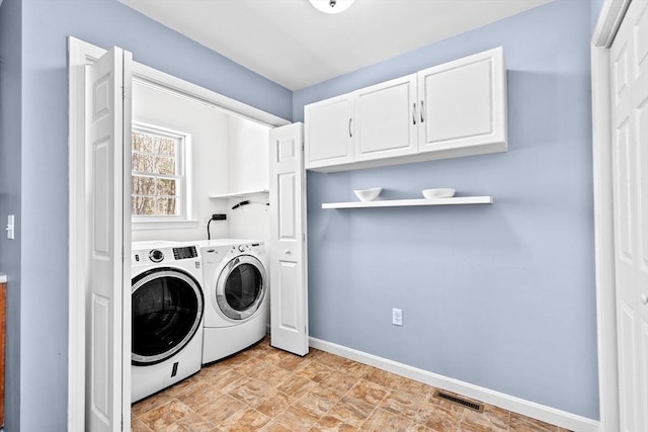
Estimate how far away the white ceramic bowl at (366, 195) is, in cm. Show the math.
Edge pixels: (354, 193), (382, 190)
True size ~ 22.0 cm
Size in the image = sqrt((382 - 354)**2 + (193 - 190)**2) = 28 px
Focal length ~ 310 px
Distance = focal length * true size / size in the image = 310 * 22.0 / 28 = 243.6 cm
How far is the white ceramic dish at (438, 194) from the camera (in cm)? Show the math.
Edge pixels: (422, 194), (455, 192)
True size ~ 22.3 cm
Size in the image = sqrt((455 - 422)**2 + (194 - 192)**2) = 33 px
Distance = focal length * true size / size in the image = 310 * 22.3 / 33 = 209.5 cm
